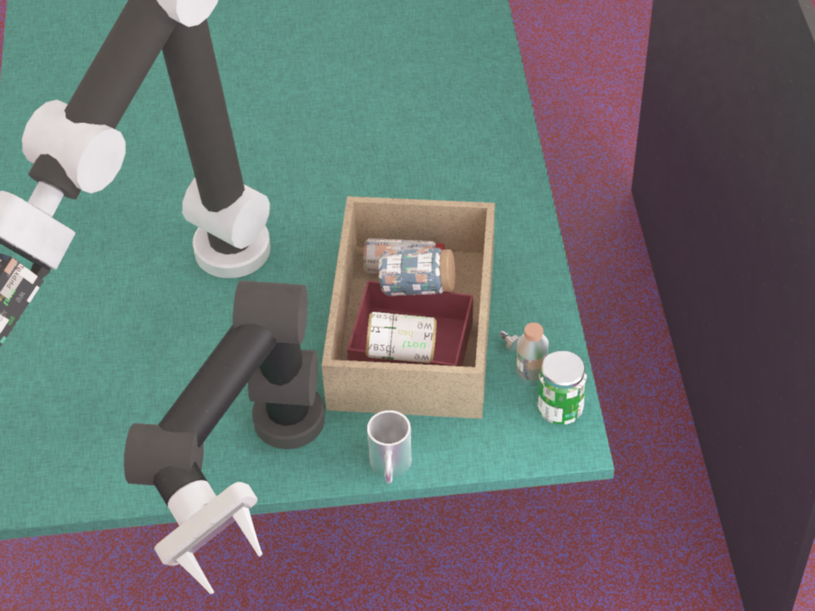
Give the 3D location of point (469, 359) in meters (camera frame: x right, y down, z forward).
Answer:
(0.105, 0.092, 2.786)

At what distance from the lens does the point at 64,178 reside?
7.973 feet

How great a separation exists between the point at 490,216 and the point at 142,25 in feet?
2.392

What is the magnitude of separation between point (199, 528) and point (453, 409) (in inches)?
21.31

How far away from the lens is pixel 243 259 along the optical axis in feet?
9.529

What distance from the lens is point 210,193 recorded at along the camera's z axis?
278.7 cm

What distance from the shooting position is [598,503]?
3504 mm

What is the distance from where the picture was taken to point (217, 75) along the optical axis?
8.560 ft

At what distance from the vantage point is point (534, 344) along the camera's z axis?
2.680 metres

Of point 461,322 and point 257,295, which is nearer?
point 257,295

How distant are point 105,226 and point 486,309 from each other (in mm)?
769

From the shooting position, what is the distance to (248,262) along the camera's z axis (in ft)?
9.523

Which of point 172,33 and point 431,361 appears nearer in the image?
point 172,33

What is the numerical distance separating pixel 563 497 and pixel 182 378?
106.9cm

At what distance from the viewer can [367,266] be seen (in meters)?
2.880

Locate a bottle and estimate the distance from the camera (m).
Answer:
(531, 354), 2.687 m

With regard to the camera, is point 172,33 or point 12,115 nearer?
point 172,33

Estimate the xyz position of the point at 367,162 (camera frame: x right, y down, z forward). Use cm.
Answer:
(-7.7, -27.2, 310.4)
